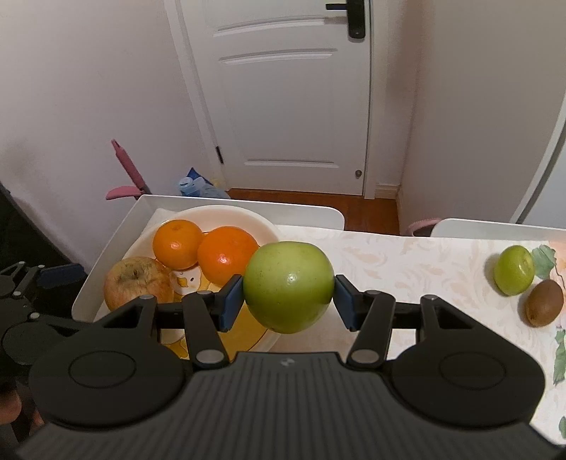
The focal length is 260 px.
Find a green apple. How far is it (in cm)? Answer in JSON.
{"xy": [289, 277], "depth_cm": 11.7}
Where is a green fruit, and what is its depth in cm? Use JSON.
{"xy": [509, 267], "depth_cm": 19.5}
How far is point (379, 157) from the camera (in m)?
1.188
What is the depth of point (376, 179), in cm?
129.2
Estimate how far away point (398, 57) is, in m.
0.811
